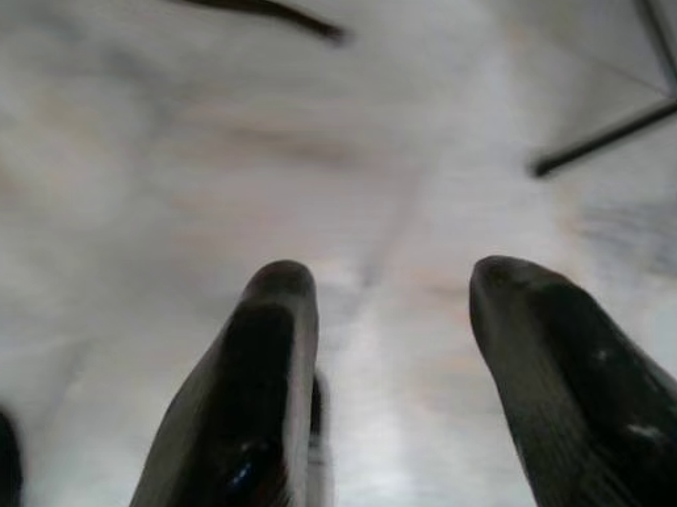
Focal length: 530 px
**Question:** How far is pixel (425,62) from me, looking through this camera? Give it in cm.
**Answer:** 76.6 centimeters

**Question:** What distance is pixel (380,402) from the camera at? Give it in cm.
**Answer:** 63.4 centimeters

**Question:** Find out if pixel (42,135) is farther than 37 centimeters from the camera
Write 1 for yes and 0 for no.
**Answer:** 1

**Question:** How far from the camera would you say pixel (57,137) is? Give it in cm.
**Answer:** 73.9 centimeters

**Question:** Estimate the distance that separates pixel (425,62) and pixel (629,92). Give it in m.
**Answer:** 0.314 meters

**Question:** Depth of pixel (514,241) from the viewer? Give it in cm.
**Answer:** 71.2 centimeters

